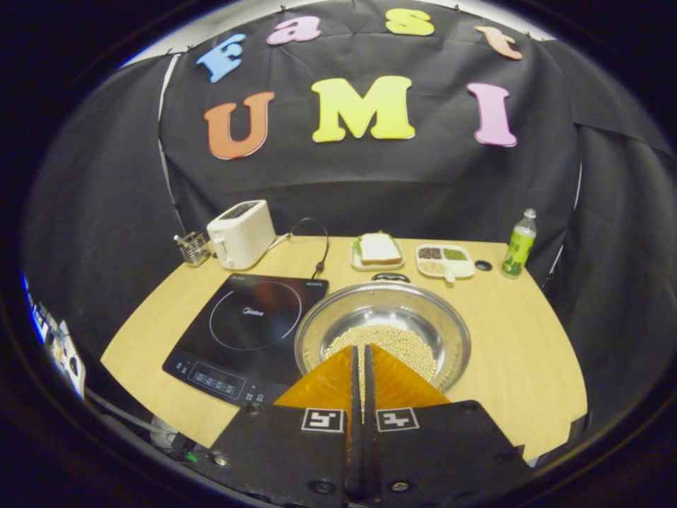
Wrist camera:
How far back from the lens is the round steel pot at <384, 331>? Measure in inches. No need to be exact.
16
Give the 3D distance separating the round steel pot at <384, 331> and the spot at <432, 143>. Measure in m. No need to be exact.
0.70
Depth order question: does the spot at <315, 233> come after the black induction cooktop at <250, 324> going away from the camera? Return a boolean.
True
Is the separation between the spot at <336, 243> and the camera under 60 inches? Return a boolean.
True
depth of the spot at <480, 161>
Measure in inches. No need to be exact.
25
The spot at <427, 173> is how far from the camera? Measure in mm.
722
